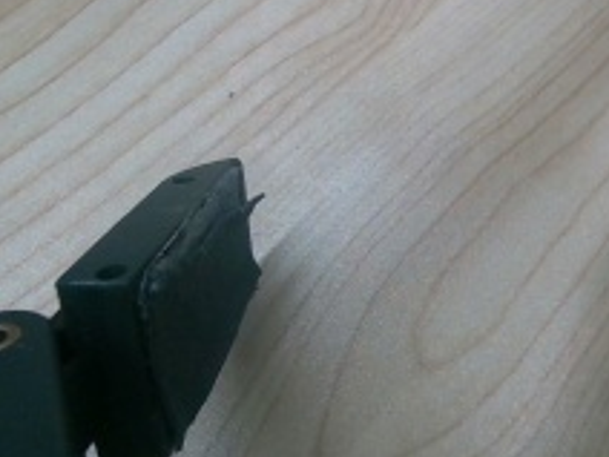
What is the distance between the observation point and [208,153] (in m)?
0.12

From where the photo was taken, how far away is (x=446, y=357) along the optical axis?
97mm

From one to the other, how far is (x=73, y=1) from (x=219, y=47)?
0.04 metres

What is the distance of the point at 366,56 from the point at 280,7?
2.2cm

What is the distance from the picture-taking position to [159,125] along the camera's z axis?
4.89 inches

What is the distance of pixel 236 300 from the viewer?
10.1 centimetres

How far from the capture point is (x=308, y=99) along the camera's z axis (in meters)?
0.12

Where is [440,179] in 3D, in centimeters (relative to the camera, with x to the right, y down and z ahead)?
(2.5, -0.9, 11.0)

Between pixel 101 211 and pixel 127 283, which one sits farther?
pixel 101 211

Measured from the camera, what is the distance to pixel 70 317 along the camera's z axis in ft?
0.23

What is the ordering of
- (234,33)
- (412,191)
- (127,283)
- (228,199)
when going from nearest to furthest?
(127,283), (228,199), (412,191), (234,33)

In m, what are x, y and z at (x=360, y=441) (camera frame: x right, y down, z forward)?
(0.009, 0.032, 0.095)

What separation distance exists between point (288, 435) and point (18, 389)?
0.04 m

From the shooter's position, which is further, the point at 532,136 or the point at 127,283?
the point at 532,136

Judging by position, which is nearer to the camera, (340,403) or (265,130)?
(340,403)

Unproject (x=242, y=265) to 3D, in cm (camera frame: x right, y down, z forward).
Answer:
(-0.9, 0.6, 9.9)

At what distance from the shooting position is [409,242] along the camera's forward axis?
10.6 centimetres

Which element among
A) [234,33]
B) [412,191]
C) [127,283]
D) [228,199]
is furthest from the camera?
[234,33]

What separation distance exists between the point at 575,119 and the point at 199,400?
0.08m

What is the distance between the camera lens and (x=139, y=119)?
0.412 ft

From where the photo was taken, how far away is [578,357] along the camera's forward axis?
0.306ft

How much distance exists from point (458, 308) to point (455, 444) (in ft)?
0.07

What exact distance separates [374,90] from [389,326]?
1.84 inches
